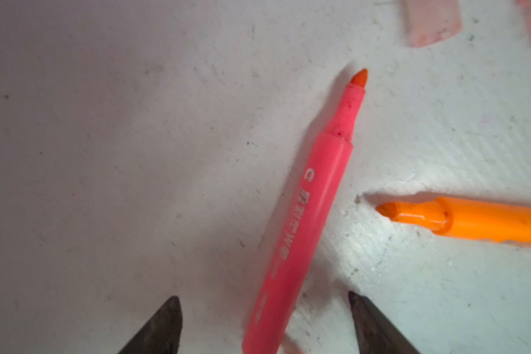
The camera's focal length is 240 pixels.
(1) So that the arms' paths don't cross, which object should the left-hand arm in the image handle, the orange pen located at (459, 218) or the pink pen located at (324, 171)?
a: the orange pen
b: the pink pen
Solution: b
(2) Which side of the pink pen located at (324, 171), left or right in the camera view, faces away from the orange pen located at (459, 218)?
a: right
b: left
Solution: b
